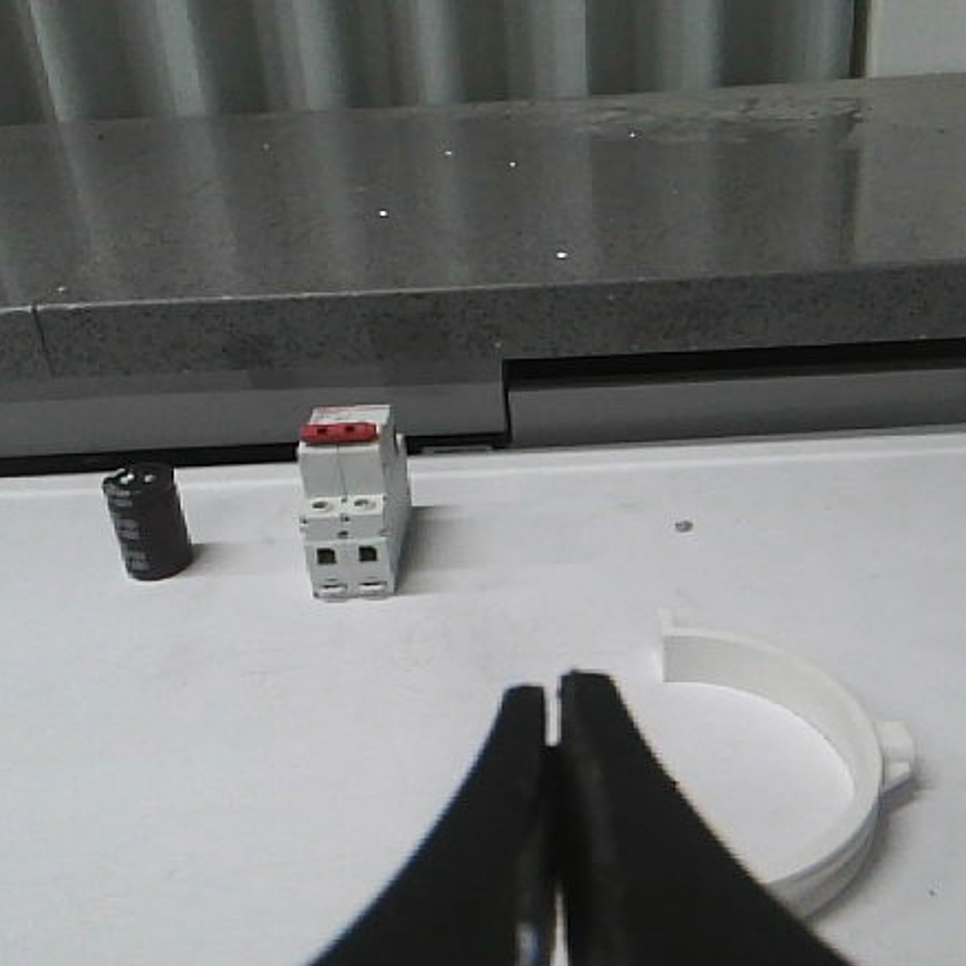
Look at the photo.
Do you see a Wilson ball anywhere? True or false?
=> false
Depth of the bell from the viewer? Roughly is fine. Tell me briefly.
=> No bell in view, so I can't say.
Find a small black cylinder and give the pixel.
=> (148,522)
